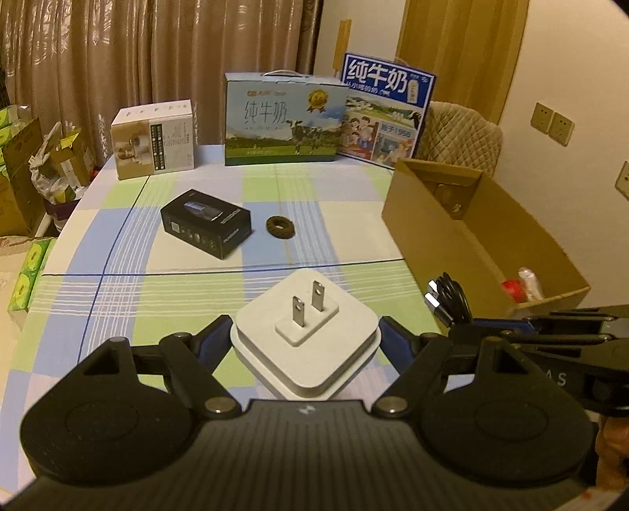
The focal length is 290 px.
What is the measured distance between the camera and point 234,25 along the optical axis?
1.104 meters

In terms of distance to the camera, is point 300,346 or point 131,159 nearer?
point 300,346

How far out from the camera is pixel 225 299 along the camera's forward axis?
1.209ft

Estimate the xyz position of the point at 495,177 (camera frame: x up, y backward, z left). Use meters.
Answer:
(0.271, -0.920, -0.713)

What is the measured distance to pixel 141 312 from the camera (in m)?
0.329

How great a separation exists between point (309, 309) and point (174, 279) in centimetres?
30.8

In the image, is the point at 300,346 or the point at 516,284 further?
the point at 516,284

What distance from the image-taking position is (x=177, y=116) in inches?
20.24

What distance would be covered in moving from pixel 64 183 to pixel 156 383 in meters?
0.989

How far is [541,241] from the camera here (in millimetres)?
375

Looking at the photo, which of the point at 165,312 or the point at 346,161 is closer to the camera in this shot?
the point at 165,312

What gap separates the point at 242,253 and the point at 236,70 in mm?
1275

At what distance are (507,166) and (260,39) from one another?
4.085 feet

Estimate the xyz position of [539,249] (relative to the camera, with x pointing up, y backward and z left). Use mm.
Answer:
(0, -378, -392)

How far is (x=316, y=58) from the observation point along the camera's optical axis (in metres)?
1.241

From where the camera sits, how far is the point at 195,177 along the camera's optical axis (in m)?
0.586

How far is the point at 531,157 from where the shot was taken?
745mm

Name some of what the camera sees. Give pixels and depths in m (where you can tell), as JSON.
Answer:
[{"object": "white box", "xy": [153, 139], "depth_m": 0.521}, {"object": "checked tablecloth", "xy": [189, 298], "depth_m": 0.359}, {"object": "black box", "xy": [206, 224], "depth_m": 0.407}, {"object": "brown ring", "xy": [280, 227]}]
